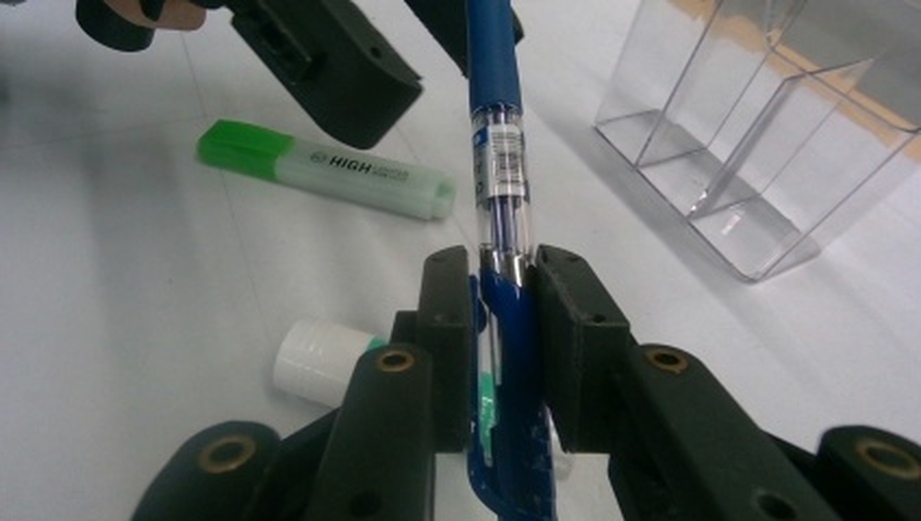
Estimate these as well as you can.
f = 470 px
Comparing the green highlighter and the pen at pixel <509, 465>, the more distant object is the green highlighter.
Physically, the green highlighter is about 11.8 cm in length.
